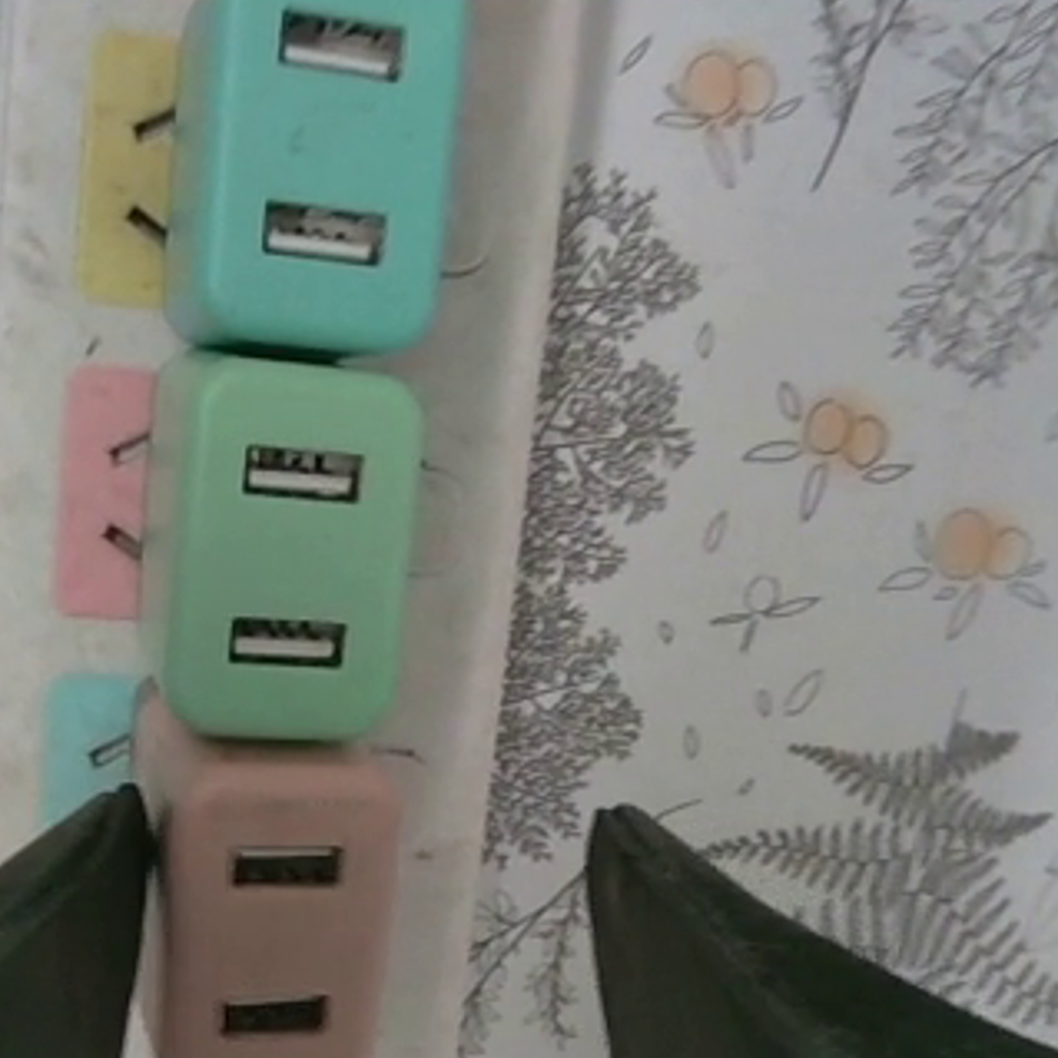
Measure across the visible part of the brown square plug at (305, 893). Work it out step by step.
Real size ≈ 2.6 cm
Opposite edges: (159, 898), (391, 891)
Size in pixels = √((391 − 159)² + (898 − 891)²) = 232 px
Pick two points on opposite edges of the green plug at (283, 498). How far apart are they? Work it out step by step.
Real size ≈ 4.0 cm
Opposite edges: (259, 742), (297, 366)
Size in pixels = √((297 − 259)² + (742 − 366)²) = 378 px
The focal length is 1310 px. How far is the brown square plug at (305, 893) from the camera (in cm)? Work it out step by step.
Distance = focal length × real size / size in pixels = 1310 × 2.6 / 232 = 14.7 cm
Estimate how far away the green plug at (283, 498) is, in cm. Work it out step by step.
Distance = focal length × real size / size in pixels = 1310 × 4.0 / 378 = 13.9 cm
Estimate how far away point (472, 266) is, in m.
0.18
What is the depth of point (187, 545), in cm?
13.6
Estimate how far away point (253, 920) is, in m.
0.14
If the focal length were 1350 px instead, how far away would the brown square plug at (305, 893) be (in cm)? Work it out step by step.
Distance = focal length × real size / size in pixels = 1350 × 2.6 / 232 = 15.1 cm
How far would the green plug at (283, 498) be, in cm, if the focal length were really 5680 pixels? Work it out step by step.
Distance = focal length × real size / size in pixels = 5680 × 4.0 / 378 = 60.1 cm
